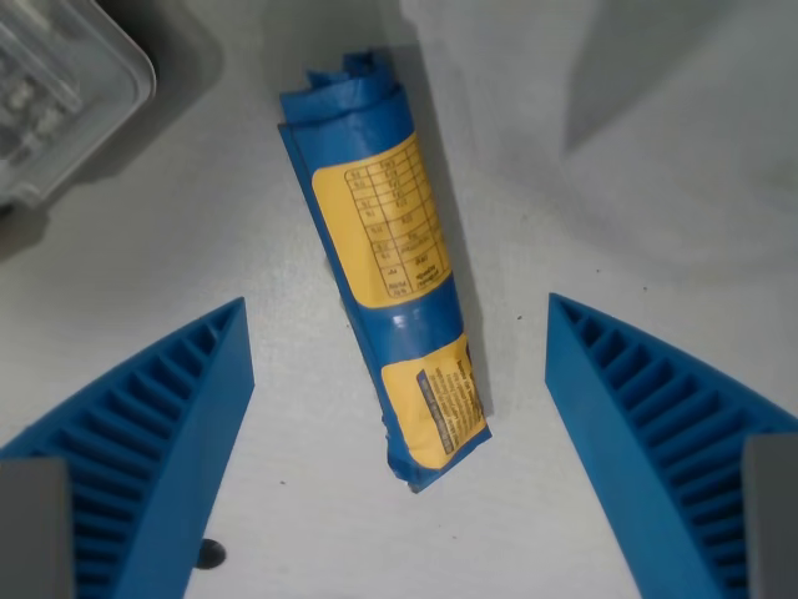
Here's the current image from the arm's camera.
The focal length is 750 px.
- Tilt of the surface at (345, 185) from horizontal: 17°
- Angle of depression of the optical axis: 63°
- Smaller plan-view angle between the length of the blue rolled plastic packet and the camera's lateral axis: 75°
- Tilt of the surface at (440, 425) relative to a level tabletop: 9°
